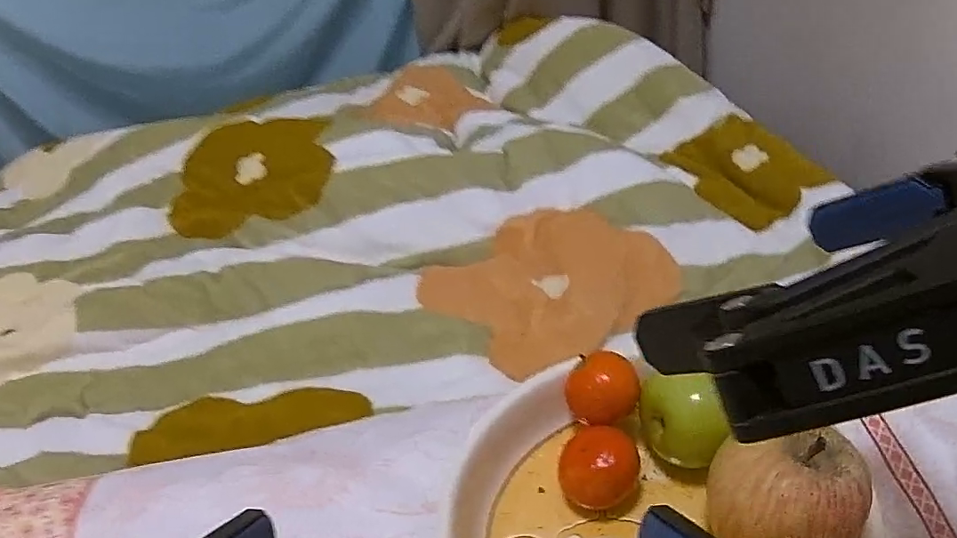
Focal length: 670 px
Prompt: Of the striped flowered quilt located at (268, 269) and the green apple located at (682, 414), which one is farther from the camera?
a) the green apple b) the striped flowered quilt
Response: b)

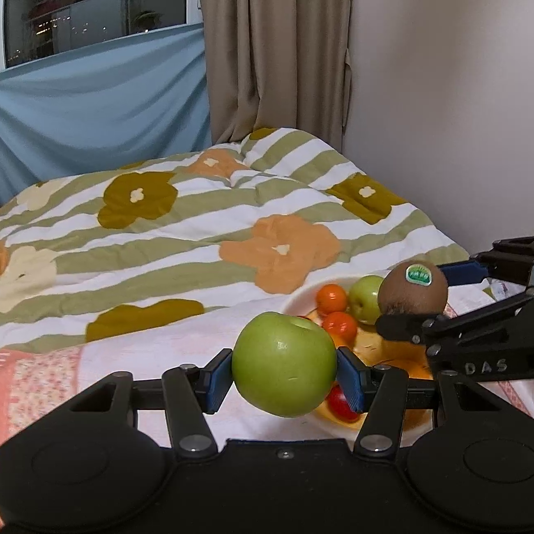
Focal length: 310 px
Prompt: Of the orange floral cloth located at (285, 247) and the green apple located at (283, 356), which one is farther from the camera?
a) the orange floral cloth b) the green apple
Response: a)

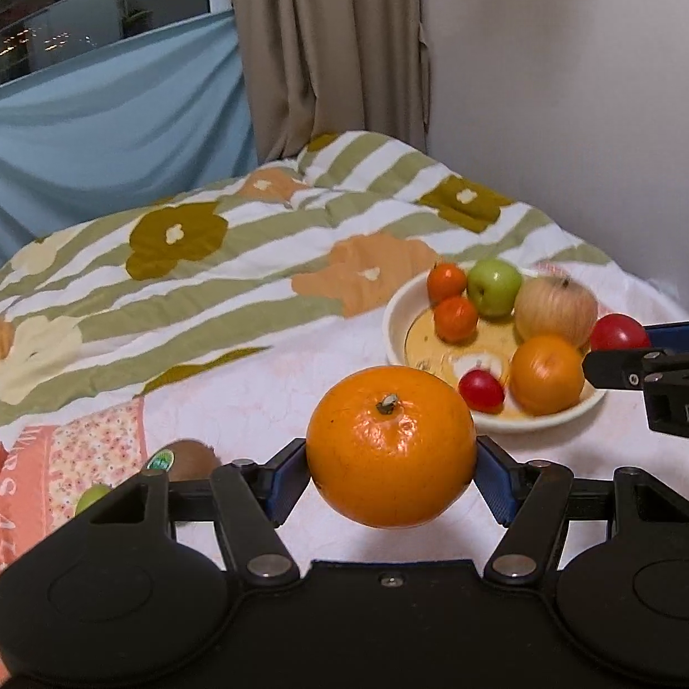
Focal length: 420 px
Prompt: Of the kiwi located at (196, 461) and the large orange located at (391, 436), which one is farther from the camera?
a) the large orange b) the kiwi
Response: b)

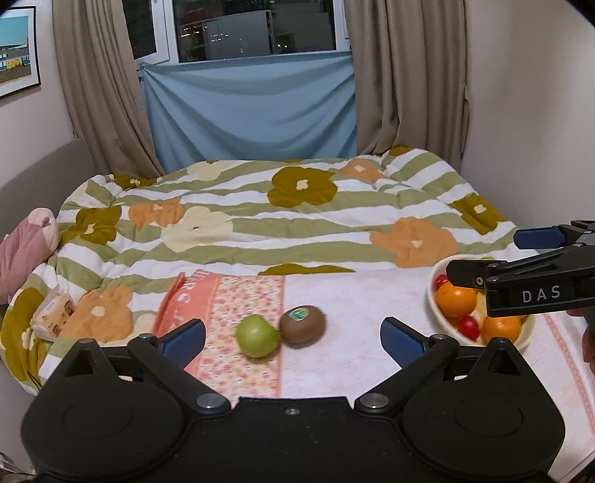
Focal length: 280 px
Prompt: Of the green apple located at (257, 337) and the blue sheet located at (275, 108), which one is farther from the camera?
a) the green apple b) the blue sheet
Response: b)

